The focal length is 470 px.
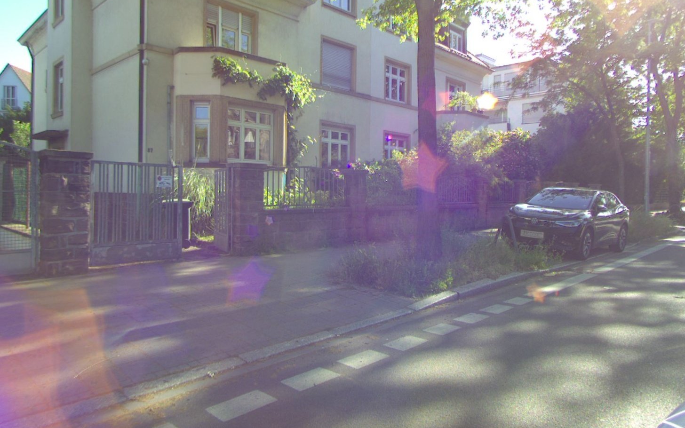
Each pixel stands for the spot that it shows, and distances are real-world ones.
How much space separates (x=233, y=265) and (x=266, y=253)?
1.40 metres

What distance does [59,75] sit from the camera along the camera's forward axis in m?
16.3

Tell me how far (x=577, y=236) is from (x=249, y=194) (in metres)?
7.36

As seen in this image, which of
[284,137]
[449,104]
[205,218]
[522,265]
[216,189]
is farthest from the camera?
[449,104]

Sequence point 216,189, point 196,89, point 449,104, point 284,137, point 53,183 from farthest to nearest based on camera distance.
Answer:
1. point 449,104
2. point 284,137
3. point 196,89
4. point 216,189
5. point 53,183

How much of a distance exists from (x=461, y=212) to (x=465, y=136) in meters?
9.02

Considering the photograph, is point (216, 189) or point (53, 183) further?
point (216, 189)

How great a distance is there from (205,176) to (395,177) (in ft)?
17.4

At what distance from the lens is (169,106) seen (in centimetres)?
1294

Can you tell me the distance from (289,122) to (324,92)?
2313mm

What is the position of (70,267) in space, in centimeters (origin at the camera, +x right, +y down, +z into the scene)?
(-410, 79, 677)

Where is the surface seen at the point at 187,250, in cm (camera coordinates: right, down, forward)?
(-328, 74, 967)

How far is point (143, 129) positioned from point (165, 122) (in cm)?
64

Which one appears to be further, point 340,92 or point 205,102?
point 340,92

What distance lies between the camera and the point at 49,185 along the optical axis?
21.3 ft

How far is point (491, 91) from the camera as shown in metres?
42.8

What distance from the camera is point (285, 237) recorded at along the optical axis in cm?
994

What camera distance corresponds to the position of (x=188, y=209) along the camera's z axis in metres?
10.3

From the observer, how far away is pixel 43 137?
16.5 metres

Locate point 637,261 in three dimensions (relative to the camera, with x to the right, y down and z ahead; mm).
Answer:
(6447, 980, 10941)

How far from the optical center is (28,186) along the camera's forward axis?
7.91 m

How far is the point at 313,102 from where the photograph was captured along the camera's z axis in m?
17.4
